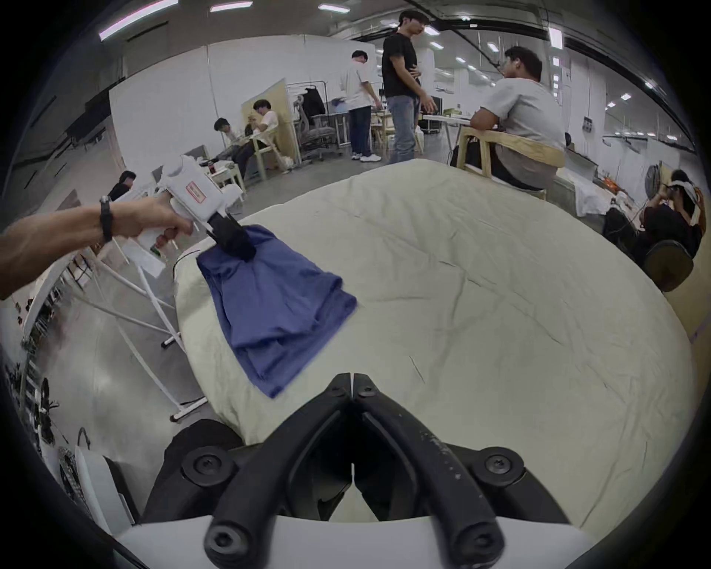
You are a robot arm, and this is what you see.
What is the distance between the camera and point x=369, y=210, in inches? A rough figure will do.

20 in.

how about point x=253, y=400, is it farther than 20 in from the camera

Nope.

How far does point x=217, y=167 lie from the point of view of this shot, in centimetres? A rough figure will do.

174 cm.

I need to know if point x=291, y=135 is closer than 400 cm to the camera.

Yep.

